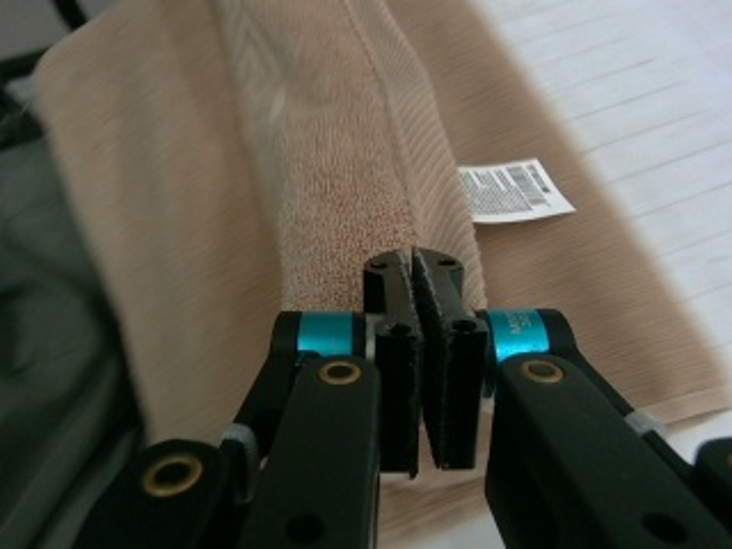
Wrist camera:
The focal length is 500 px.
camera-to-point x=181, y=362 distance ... 0.192 m.
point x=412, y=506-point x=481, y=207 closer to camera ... Point x=412, y=506.
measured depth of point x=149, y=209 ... 0.226 m.
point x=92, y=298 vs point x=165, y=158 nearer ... Point x=165, y=158.
